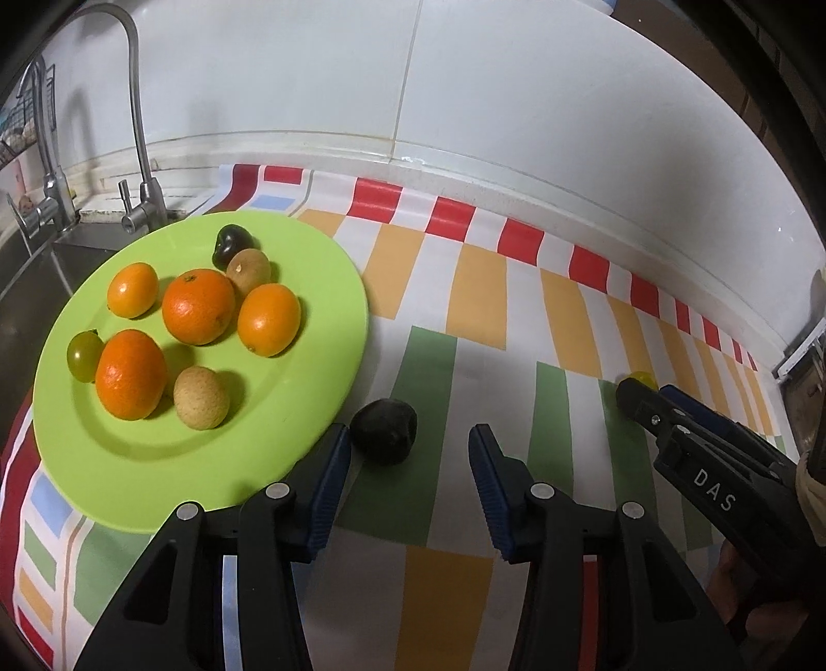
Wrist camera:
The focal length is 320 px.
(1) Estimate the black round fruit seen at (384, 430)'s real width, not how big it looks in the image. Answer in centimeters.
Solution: roughly 2.5 cm
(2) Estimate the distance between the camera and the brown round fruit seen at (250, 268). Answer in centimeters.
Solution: roughly 15.5 cm
